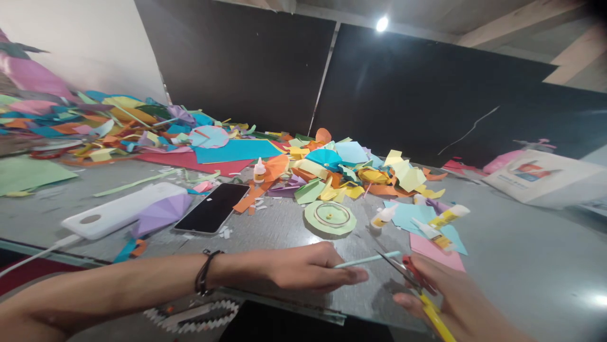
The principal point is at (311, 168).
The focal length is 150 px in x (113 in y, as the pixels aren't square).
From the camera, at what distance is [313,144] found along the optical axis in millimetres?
654

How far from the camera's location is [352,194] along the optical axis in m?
0.474

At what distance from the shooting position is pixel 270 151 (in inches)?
26.40

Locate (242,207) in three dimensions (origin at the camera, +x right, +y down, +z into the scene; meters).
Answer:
(-0.155, 0.116, 0.346)

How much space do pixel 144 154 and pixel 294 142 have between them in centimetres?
52.8

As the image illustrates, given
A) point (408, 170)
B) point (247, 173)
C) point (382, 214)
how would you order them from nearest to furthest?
point (382, 214)
point (247, 173)
point (408, 170)

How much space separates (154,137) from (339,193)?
63.8cm

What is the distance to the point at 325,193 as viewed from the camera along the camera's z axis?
0.447 m

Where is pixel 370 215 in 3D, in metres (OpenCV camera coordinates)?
(0.160, 0.166, 0.414)

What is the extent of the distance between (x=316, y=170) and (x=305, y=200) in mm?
133

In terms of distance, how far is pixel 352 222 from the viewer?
36.1cm

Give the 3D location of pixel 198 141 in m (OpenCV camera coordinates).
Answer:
(-0.424, -0.137, 0.578)

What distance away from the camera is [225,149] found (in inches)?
23.74

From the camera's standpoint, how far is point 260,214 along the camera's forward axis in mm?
347

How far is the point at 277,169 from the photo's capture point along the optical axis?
42.3cm

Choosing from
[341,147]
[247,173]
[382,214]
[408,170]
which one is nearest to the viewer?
[382,214]

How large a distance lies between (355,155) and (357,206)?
284 mm

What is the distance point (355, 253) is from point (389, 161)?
431 millimetres

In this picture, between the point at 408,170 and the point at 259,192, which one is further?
the point at 408,170

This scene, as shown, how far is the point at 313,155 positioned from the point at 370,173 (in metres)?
0.204

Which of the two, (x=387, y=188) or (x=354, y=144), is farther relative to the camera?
(x=354, y=144)

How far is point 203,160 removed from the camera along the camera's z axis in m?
0.512

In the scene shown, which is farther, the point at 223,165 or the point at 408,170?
the point at 408,170
